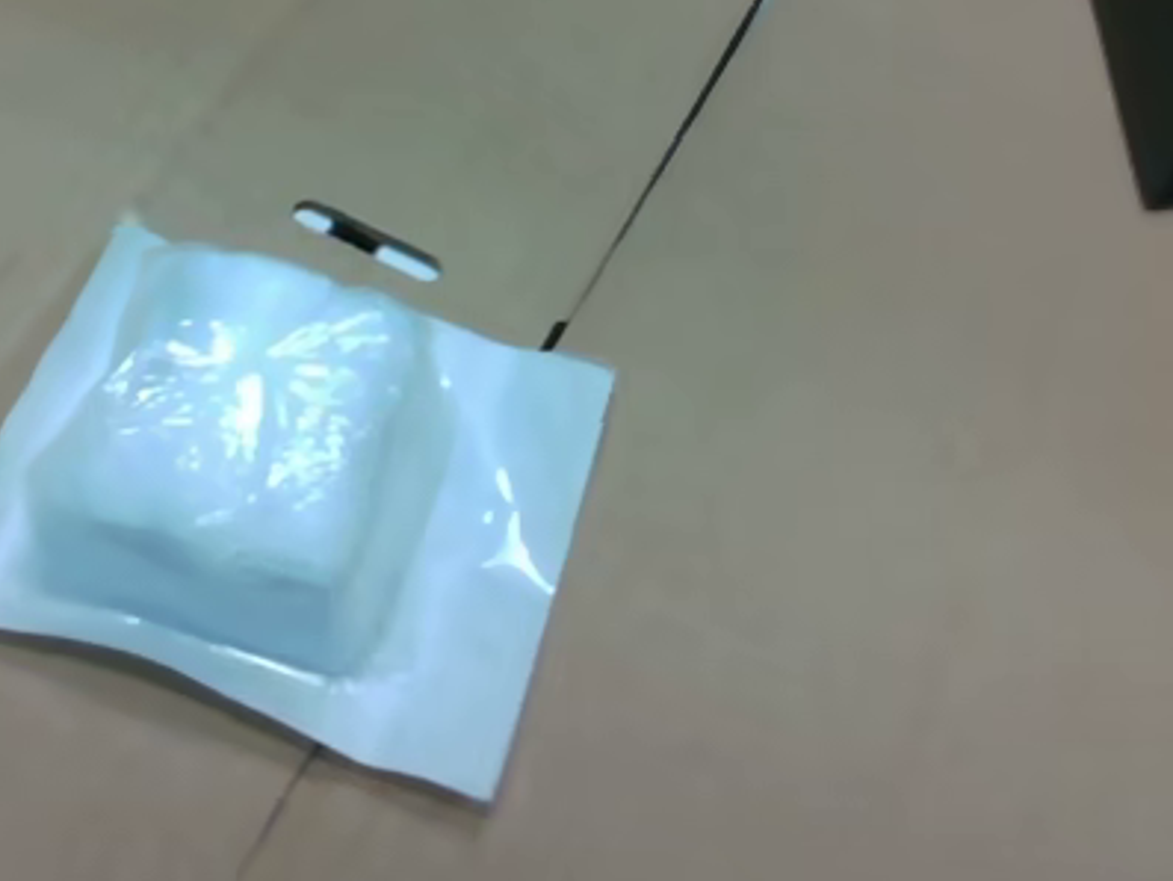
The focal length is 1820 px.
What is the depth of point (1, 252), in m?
0.304
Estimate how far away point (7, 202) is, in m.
0.311
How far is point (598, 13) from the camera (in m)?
0.351
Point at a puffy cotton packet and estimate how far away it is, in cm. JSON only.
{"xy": [273, 483], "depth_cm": 25.0}
